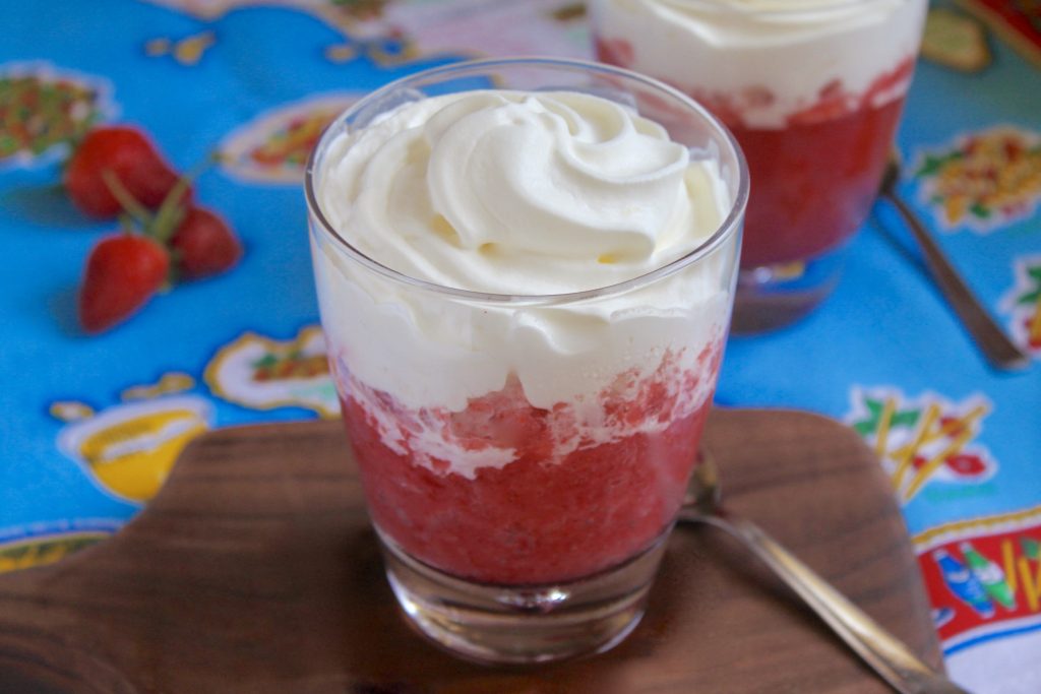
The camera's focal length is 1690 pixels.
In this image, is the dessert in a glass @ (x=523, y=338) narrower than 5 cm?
Nope
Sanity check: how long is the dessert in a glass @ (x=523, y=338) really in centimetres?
10.9 cm
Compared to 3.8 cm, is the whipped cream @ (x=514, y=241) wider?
Yep
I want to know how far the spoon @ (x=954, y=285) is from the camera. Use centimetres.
48.2 cm
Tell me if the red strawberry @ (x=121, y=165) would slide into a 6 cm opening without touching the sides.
Yep
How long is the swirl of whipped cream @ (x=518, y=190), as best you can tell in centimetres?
7.2 cm
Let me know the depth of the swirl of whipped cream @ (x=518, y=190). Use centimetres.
29.7 cm
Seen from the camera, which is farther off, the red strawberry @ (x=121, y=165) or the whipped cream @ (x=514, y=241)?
The red strawberry
